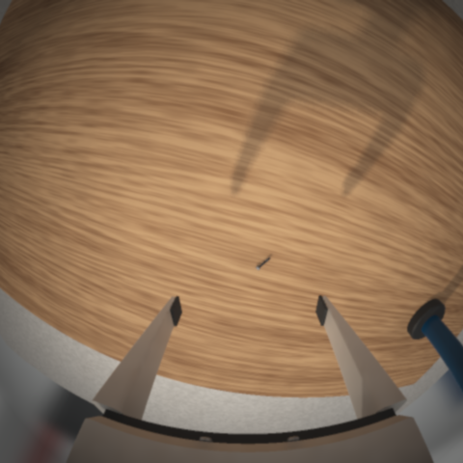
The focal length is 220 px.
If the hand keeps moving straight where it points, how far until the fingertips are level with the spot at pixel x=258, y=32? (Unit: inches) About 3.4in.
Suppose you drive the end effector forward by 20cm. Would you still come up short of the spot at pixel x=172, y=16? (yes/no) No.
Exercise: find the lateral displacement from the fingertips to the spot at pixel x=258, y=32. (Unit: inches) Right by 0.4in.
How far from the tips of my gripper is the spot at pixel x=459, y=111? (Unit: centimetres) About 39.1cm.
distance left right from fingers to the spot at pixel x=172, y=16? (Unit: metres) Left by 0.086m.
